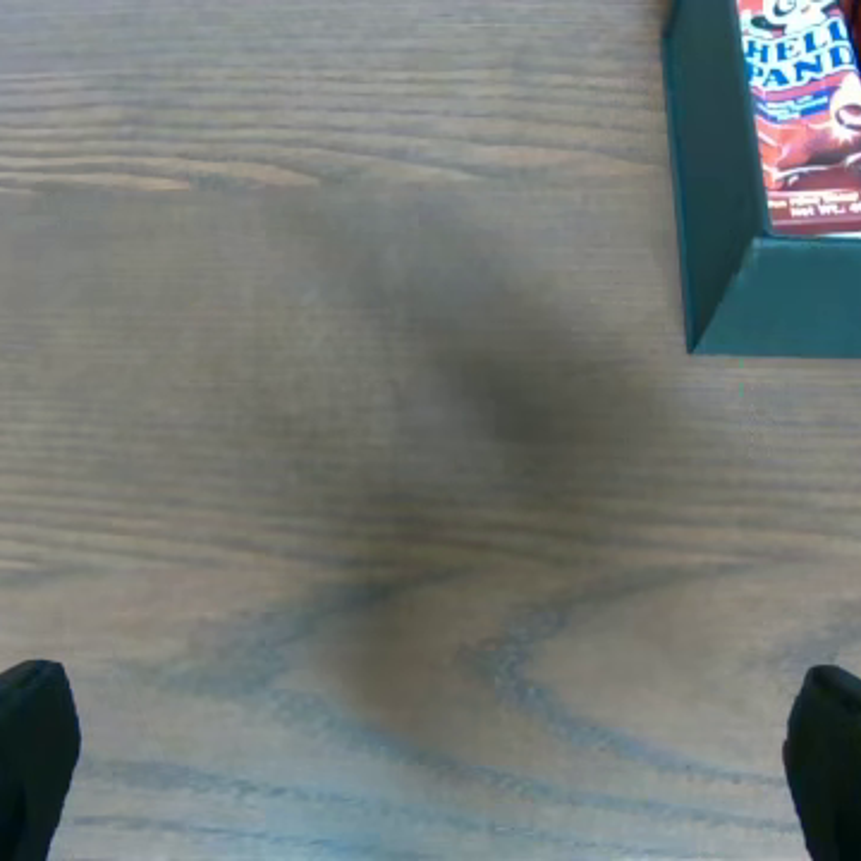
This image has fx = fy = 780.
(1) lateral delta fingertips to the Hello Panda box at (835, 194)
In metres, please. Just the number. Count left as positive.
Solution: -0.151
(2) How much does the wrist need to advance for the fingertips to be even with the Hello Panda box at (835, 194) in metres? Just the number.
Solution: 0.223
(3) in gripper frame, up/down to the Hello Panda box at (835, 194) in metres? Just the number. Positive means up.
Solution: +0.025
